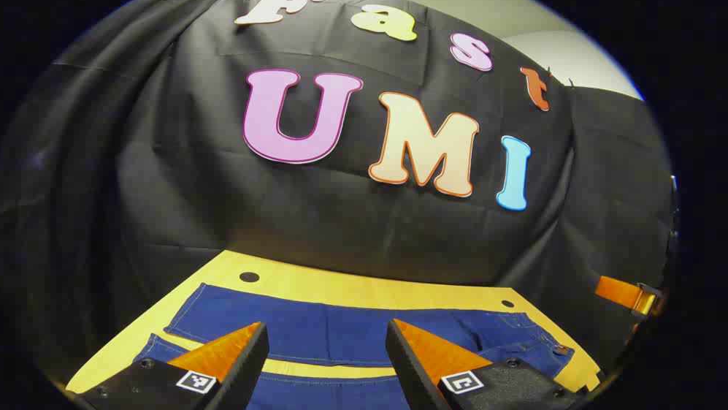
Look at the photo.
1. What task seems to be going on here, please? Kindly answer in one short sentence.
The robot seems to be getting ready to handle or fold a blue denim garment.
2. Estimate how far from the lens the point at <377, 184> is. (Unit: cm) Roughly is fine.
Approximately 60 cm.
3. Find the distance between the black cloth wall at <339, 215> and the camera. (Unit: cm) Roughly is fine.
The black cloth wall at <339, 215> sits about 61 cm away.
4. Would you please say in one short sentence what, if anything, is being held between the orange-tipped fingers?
Nothing appears to be held between the fingers.
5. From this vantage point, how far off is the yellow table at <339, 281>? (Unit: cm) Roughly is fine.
That's 58 cm.
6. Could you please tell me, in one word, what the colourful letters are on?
Cloth
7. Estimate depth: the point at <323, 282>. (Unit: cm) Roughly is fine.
The camera is 55 cm from the point at <323, 282>.
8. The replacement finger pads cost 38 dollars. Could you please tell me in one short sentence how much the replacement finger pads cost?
The replacement finger pads cost 38 dollars.
